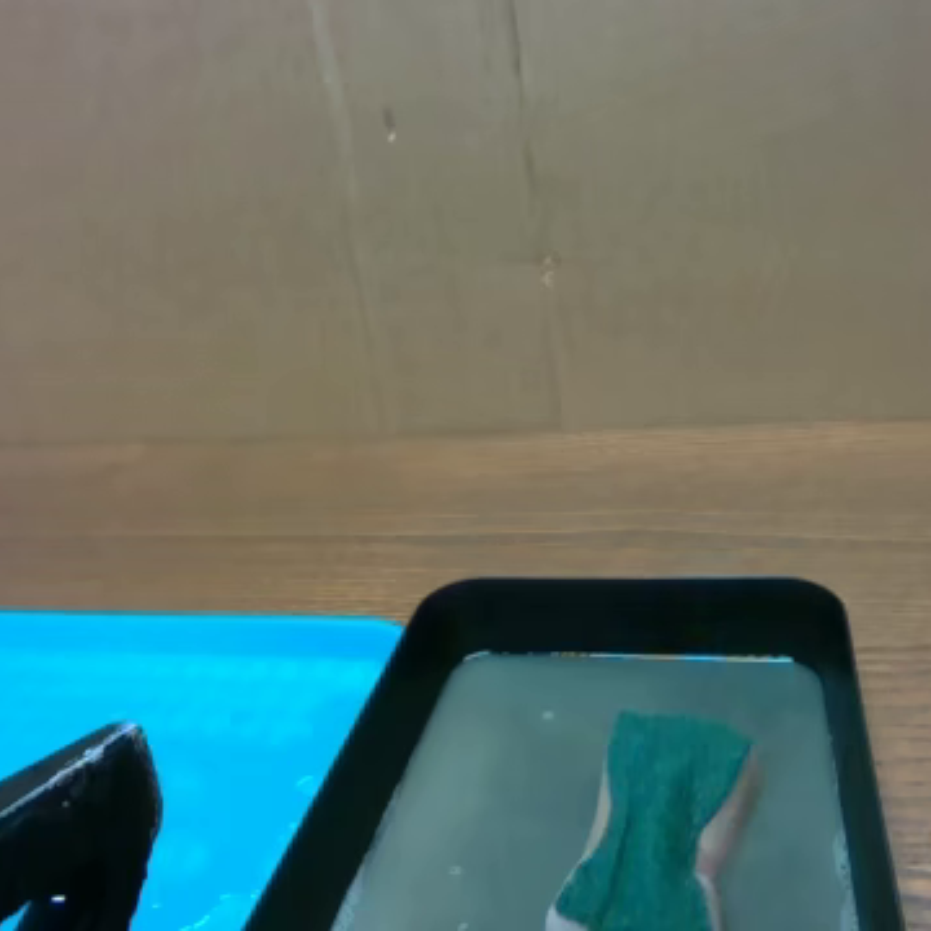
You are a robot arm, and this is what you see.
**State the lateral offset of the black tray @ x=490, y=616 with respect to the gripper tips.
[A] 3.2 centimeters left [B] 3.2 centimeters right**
A

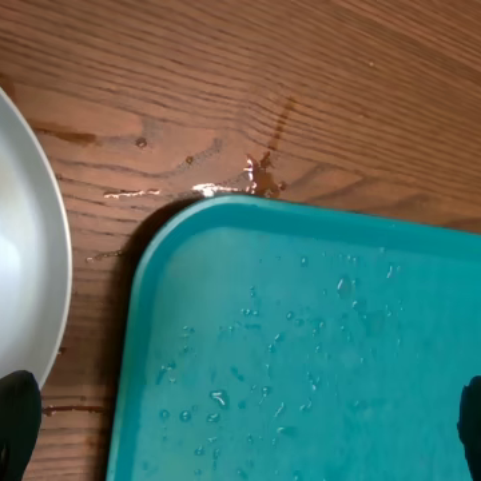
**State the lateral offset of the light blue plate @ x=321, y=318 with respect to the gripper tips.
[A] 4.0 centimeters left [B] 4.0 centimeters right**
B

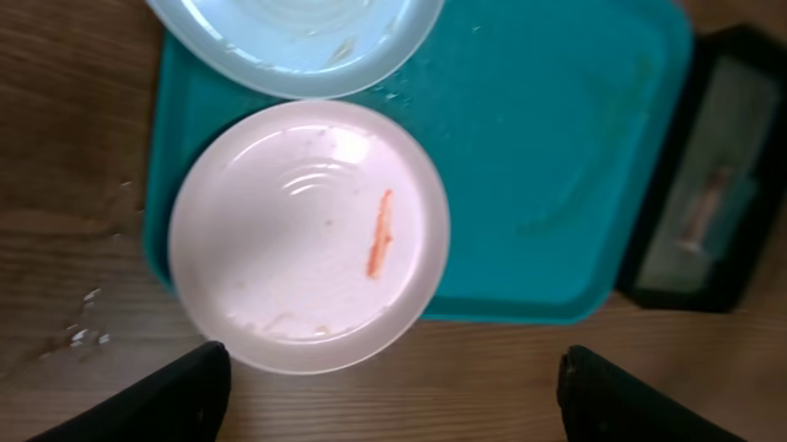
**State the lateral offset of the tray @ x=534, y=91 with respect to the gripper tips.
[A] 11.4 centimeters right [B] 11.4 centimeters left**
A

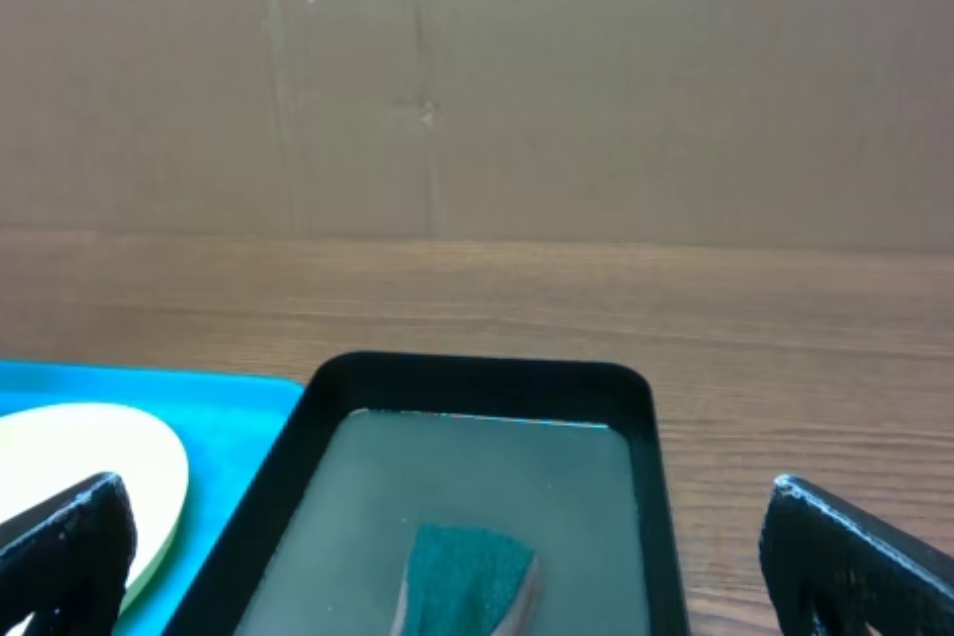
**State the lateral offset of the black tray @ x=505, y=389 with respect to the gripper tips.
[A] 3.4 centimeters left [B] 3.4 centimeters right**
B

